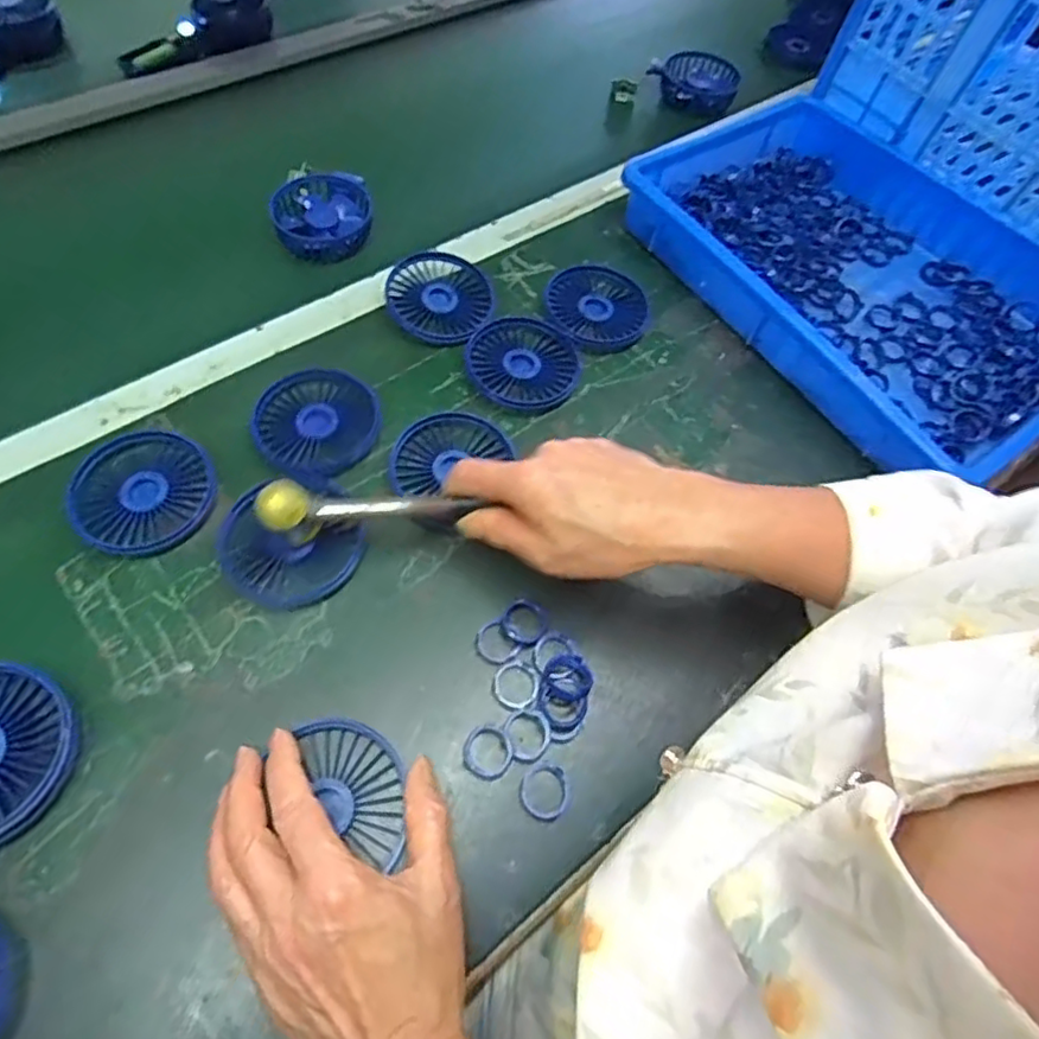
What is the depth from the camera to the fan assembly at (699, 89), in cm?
81.1
